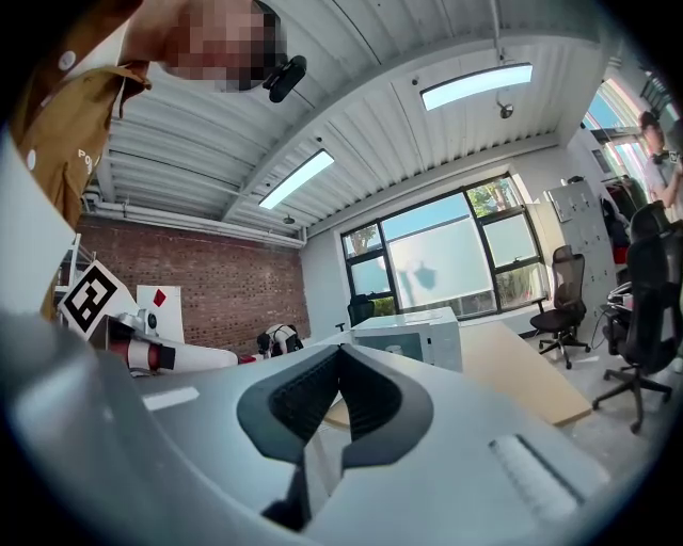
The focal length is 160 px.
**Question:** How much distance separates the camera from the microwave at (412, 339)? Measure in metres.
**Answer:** Somewhere near 0.62 meters.

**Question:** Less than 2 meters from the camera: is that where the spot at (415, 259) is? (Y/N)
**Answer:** N.

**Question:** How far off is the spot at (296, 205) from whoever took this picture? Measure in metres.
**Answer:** Estimated at 2.75 meters.

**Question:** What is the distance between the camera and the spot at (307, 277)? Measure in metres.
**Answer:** About 3.75 meters from the camera.

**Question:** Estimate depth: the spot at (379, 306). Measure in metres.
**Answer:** It's roughly 3.04 meters from the lens.

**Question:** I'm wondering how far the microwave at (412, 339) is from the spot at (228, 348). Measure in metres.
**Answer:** That's roughly 2.93 meters.

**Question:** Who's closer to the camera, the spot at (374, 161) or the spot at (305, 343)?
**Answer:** Should be the spot at (374, 161).

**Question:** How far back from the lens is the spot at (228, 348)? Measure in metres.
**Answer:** Estimated at 2.23 meters.

